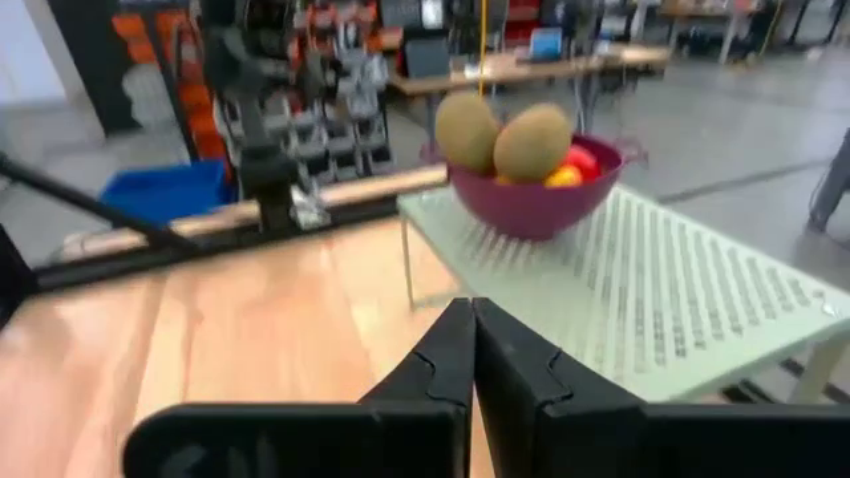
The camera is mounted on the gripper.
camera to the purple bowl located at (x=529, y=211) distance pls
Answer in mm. 329
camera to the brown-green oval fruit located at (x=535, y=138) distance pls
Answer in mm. 313
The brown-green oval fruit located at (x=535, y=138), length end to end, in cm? 6.8
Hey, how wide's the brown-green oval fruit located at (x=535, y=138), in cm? 4.8
